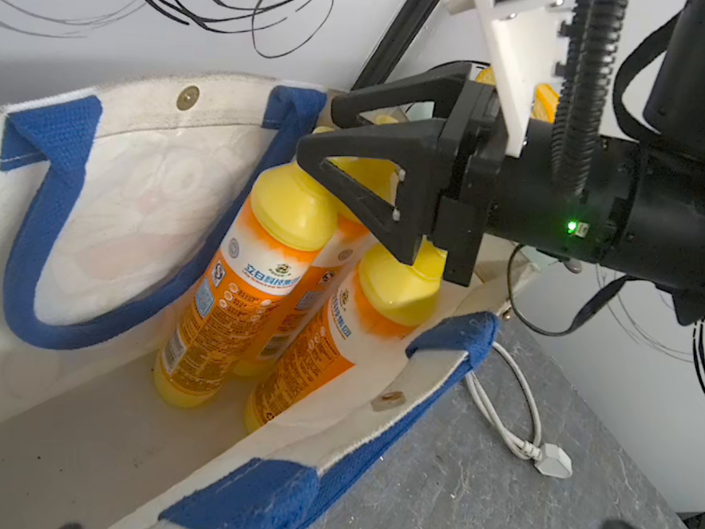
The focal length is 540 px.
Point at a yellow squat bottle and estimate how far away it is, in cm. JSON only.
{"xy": [285, 222], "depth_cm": 29.1}
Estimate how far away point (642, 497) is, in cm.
64.7
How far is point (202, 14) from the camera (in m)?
0.56
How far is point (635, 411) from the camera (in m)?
0.72
